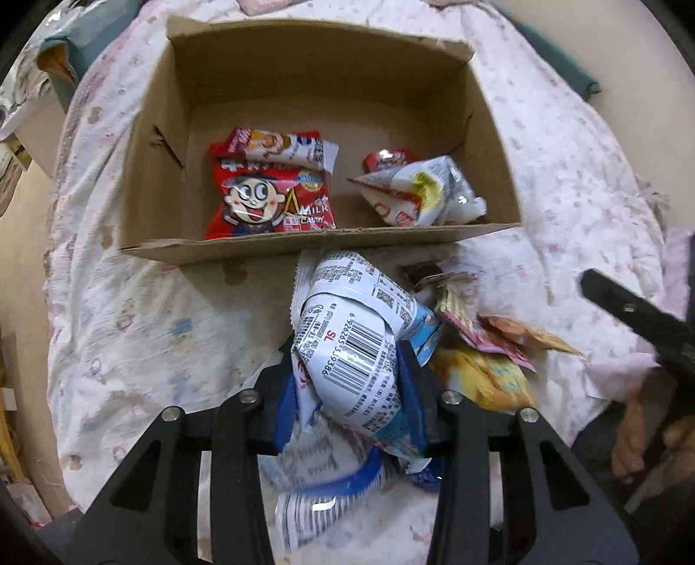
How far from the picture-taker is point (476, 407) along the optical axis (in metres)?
0.07

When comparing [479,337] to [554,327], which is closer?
[479,337]

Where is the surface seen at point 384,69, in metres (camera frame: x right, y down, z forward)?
(0.035, -0.208, 0.204)

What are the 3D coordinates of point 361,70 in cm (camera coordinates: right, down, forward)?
(1.2, -20.6, 20.5)

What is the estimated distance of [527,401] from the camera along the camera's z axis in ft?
0.46

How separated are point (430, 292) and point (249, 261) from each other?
0.15 meters

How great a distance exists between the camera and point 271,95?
226 millimetres

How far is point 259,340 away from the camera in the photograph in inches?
7.44

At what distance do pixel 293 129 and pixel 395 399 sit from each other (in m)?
0.25

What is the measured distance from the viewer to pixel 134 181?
0.12 m

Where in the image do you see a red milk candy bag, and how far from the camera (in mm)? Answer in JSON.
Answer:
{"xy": [269, 204], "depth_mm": 197}

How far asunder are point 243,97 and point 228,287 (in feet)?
0.65

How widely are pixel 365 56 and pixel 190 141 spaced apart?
0.620 feet

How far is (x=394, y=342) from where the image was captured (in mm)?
110

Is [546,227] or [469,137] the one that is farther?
[546,227]

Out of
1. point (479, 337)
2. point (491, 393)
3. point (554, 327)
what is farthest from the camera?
point (554, 327)

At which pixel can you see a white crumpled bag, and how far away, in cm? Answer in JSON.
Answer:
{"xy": [421, 191], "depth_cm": 19.1}

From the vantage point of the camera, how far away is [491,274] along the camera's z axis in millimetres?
249

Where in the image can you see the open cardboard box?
(278, 245)

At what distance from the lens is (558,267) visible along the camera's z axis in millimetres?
271
